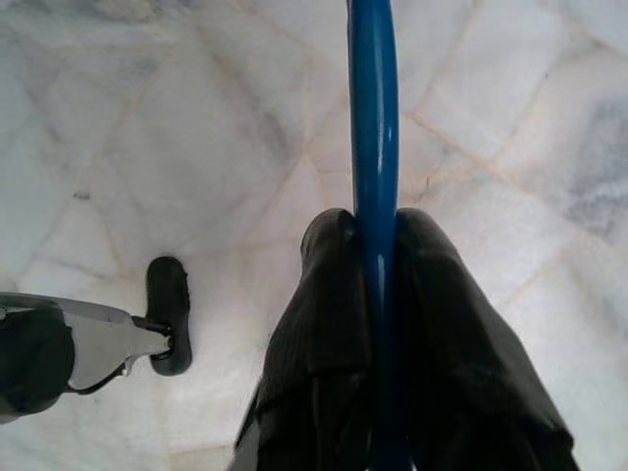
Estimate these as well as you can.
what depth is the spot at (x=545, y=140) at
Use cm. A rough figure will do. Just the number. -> 61
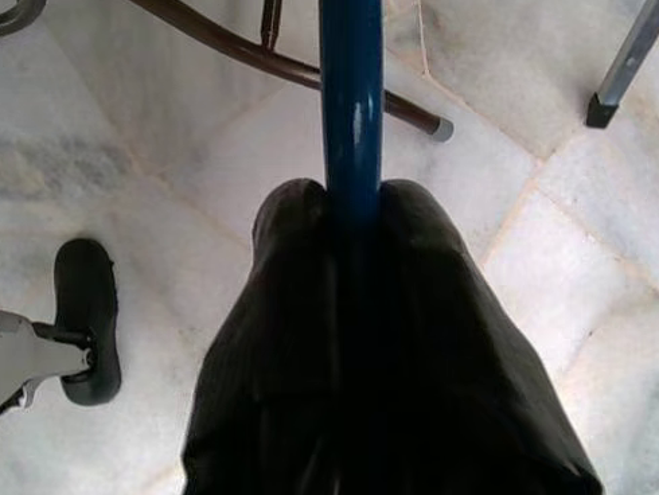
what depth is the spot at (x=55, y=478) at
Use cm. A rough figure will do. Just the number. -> 64
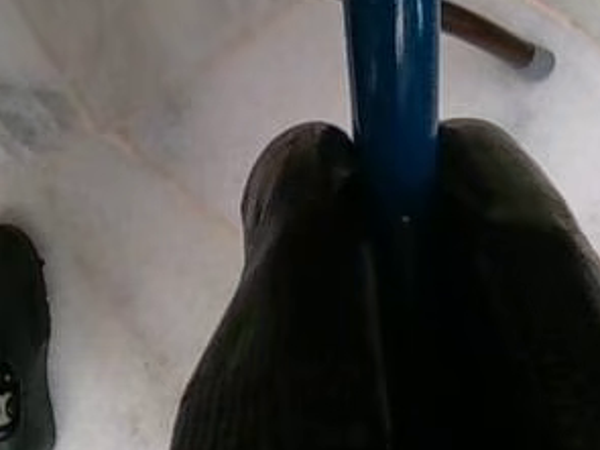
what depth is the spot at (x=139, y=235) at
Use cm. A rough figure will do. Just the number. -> 64
